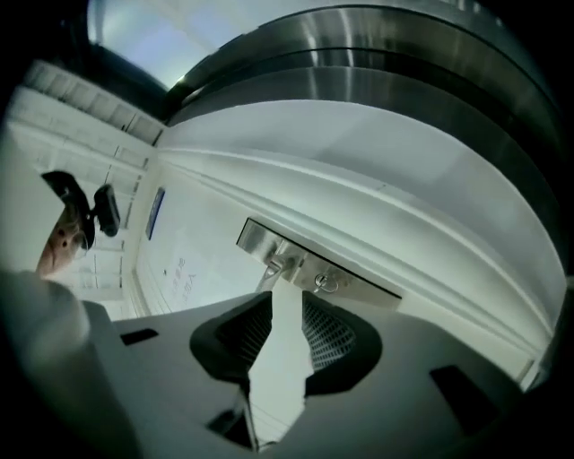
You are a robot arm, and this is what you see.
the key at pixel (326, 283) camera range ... 20.6cm.
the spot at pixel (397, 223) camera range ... 14.7cm.
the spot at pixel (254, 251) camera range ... 27.3cm.
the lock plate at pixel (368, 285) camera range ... 18.1cm.
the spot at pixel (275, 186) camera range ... 22.8cm.
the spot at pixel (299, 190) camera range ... 20.8cm.
